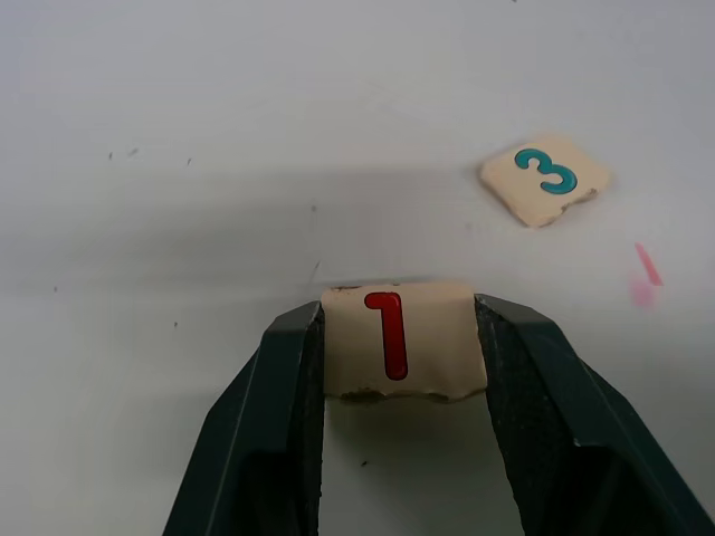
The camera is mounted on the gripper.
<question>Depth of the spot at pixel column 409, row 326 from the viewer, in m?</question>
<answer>From where the picture was taken, the spot at pixel column 409, row 326 is about 0.097 meters away.</answer>
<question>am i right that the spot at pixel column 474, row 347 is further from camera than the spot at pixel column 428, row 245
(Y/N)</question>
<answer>N.</answer>
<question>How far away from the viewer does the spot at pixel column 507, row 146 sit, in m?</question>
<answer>In this image, the depth of the spot at pixel column 507, row 146 is roughly 0.152 meters.</answer>
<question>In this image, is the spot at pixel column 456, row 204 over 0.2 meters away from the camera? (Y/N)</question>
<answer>N.</answer>
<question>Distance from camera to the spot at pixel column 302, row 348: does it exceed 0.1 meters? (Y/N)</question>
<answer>N.</answer>
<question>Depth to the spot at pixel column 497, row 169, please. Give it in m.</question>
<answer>In camera coordinates, the spot at pixel column 497, row 169 has a depth of 0.142 meters.</answer>
